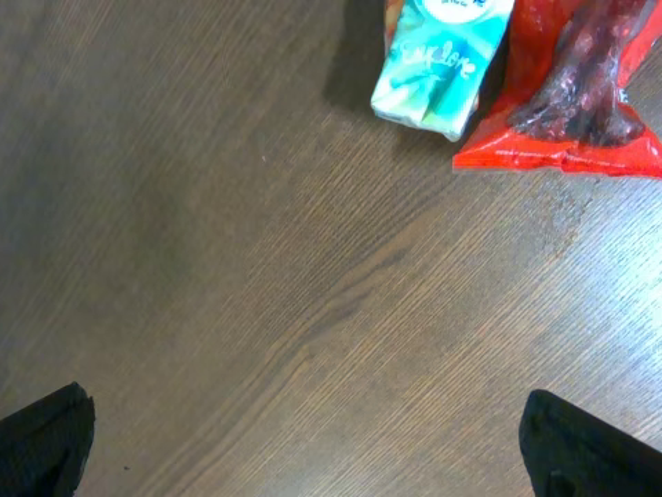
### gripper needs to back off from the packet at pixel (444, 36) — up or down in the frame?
down

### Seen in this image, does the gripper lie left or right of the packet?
left

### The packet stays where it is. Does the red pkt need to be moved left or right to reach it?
left

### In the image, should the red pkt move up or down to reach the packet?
up

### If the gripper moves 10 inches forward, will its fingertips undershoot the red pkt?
no

